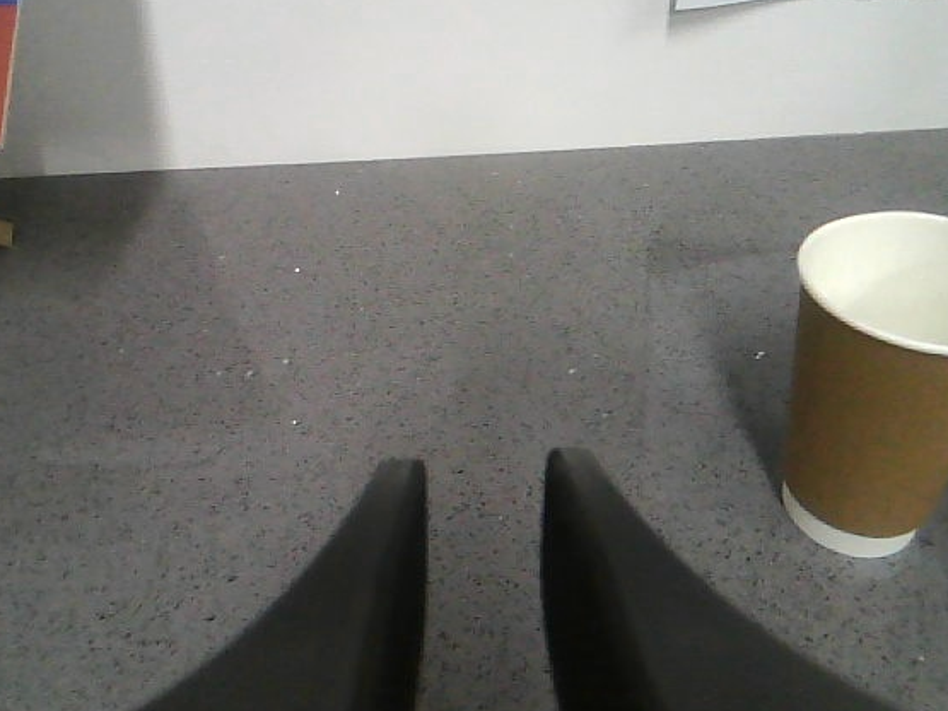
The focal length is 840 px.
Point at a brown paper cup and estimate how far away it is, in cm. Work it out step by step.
Location: (921, 311)
Opposite edges: (904, 545), (926, 215)
Size in pixels = √((926 - 904)² + (545 - 215)²) = 331 px
True size ≈ 14.3 cm
Distance = focal length · true size / size in pixels = 840 · 14.3 / 331 = 36.3 cm
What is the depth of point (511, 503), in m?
0.401
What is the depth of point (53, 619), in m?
0.363
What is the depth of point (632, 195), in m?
0.632
